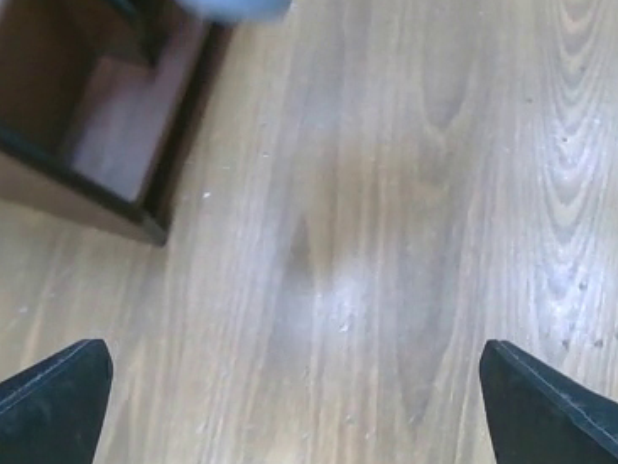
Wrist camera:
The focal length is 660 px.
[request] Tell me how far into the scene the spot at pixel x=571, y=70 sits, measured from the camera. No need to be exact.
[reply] 0.37 m or so.
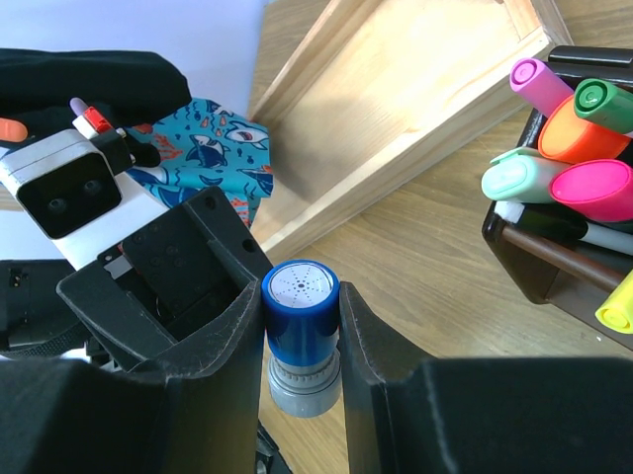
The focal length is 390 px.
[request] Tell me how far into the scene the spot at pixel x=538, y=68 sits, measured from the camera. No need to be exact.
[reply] 0.14 m or so.
